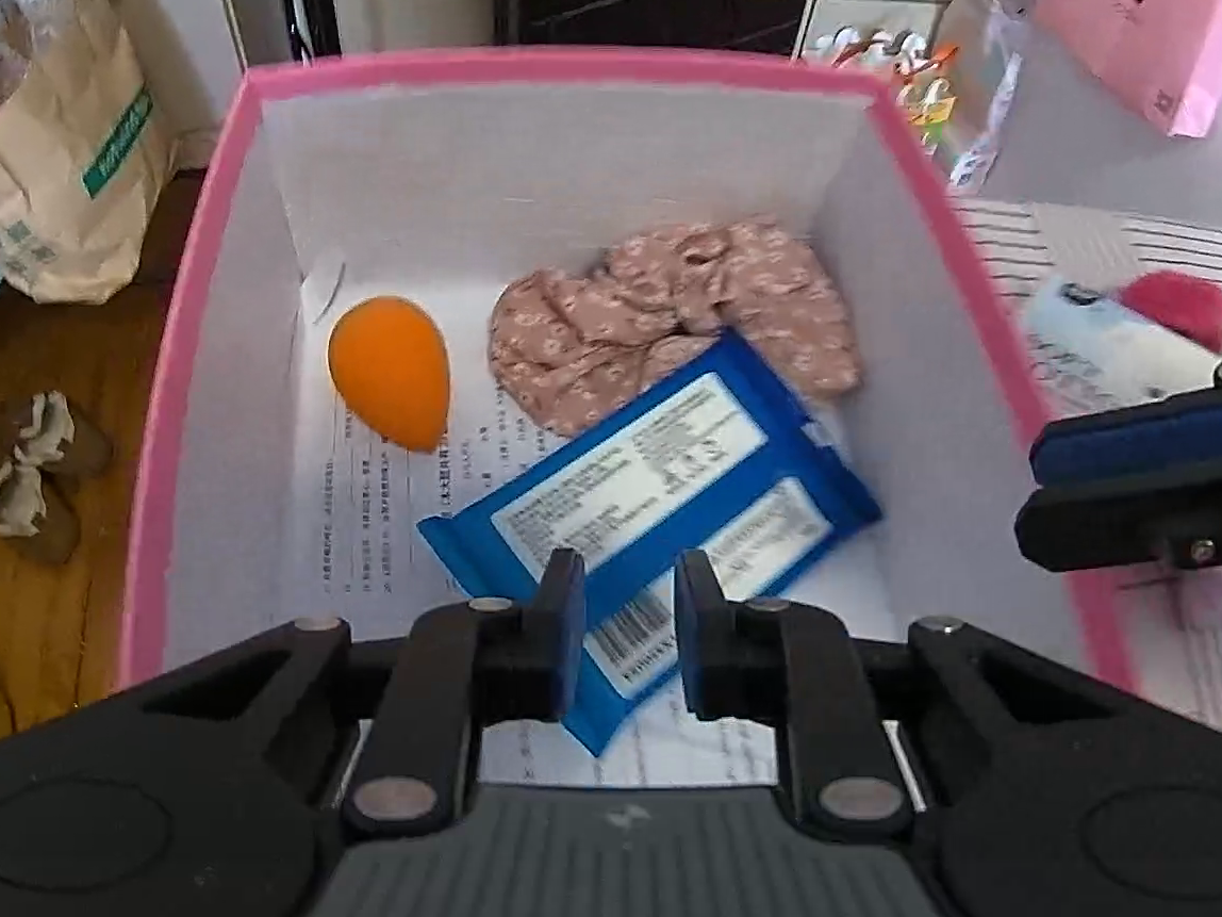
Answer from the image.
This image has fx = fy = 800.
Cutting a strip off one side of this photo to lose the blue wipes pack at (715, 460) but keep the orange ball, which side should I cut, left or right?
A. left
B. right
-> B
If the arm was aimed at the blue wipes pack but stopped at the orange ball, on which side of its target did it miss, left or right?
A. right
B. left
-> B
